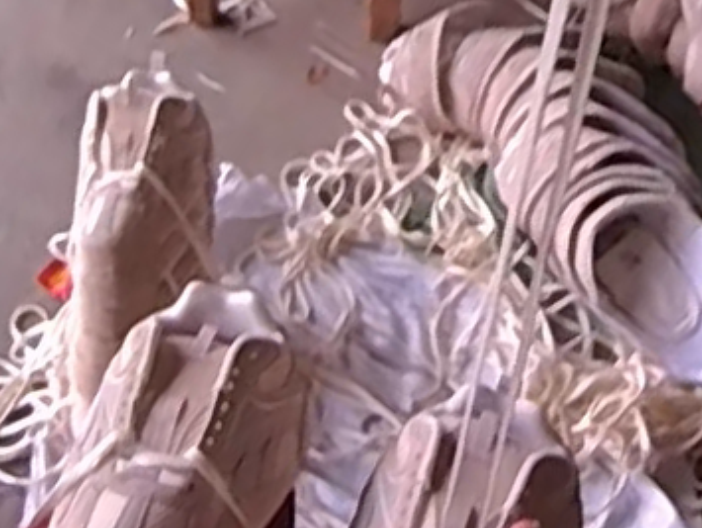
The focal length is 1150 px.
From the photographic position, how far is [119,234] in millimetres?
1162

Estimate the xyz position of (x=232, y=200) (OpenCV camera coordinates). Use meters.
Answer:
(-0.152, -0.081, 1.464)

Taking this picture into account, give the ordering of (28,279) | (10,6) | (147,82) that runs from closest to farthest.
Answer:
(147,82) → (28,279) → (10,6)

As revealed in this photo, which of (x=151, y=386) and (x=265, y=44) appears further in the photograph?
(x=265, y=44)

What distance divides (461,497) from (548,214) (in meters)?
0.76

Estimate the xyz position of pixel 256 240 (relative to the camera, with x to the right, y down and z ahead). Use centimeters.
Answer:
(-12.0, -3.0, 145.2)

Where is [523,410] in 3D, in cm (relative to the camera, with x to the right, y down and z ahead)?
(11.6, 9.9, 78.1)

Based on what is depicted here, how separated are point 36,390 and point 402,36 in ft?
2.36

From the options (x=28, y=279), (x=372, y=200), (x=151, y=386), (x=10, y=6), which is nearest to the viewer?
(x=151, y=386)

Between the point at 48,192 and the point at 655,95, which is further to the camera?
the point at 655,95

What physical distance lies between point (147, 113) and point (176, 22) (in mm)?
568

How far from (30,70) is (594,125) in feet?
2.56

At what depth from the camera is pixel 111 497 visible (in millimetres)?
706

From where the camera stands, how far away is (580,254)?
139.3 centimetres

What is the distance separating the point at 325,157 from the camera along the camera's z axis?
157.4cm

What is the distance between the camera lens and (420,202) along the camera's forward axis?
1.53 m

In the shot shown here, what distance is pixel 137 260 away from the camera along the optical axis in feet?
3.88

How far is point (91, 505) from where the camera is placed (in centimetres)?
70.7

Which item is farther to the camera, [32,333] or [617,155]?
[617,155]

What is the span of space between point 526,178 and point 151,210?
498mm

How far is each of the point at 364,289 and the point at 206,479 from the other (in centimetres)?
73.2

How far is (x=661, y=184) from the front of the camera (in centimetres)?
142.5

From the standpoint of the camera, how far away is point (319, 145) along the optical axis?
159.0cm
